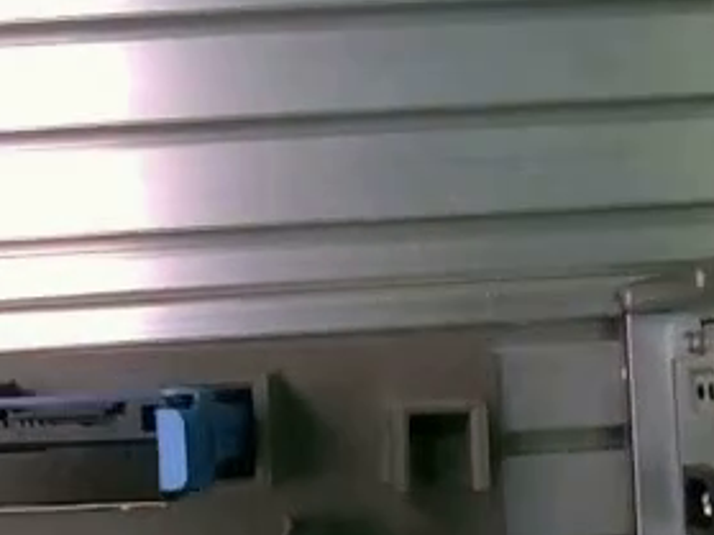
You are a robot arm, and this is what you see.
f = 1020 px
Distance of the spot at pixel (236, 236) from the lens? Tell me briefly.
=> Depth: 0.370 m.
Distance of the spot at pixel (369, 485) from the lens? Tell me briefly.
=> Depth: 0.355 m.
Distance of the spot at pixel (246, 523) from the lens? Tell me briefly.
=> Depth: 0.352 m.
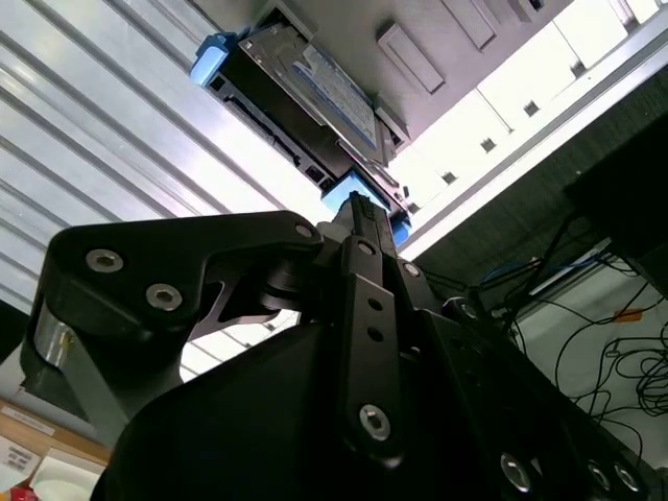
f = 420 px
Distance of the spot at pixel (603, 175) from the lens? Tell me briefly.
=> Depth: 1.160 m.
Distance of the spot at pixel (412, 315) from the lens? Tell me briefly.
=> Depth: 0.107 m.
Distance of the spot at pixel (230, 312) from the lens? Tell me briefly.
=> Depth: 0.110 m.
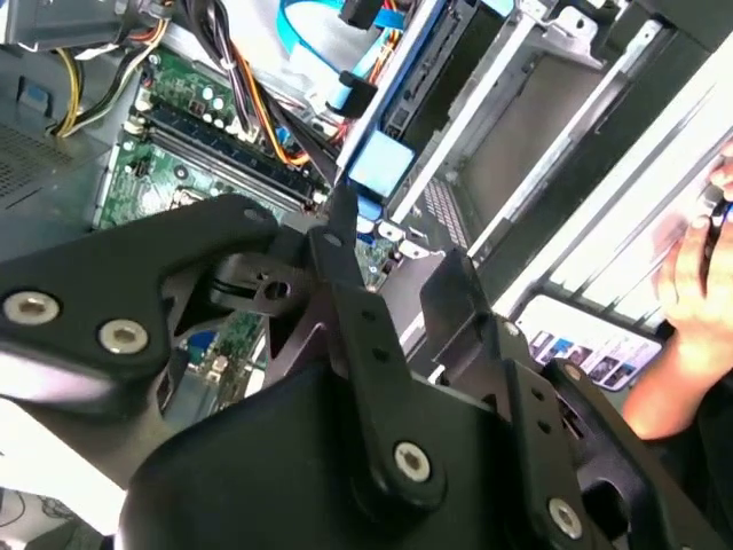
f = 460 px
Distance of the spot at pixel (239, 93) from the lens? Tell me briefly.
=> Depth: 0.283 m.
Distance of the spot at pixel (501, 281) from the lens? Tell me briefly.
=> Depth: 0.227 m.
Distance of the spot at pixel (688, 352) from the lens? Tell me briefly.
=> Depth: 0.436 m.
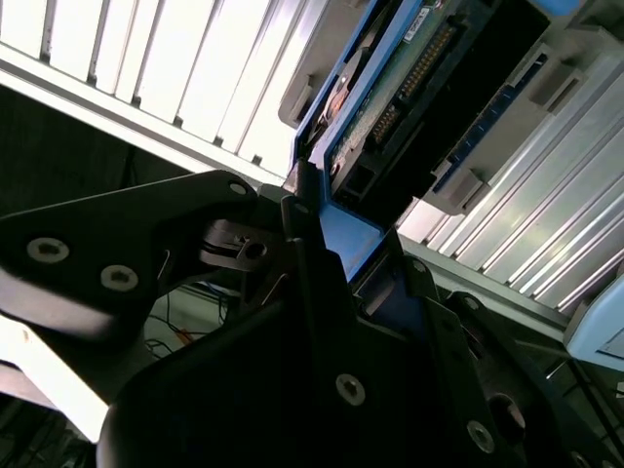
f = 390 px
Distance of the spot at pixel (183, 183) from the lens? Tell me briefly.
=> Depth: 0.104 m.
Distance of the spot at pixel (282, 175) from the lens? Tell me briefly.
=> Depth: 0.380 m.
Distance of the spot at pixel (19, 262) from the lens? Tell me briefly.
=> Depth: 0.065 m.
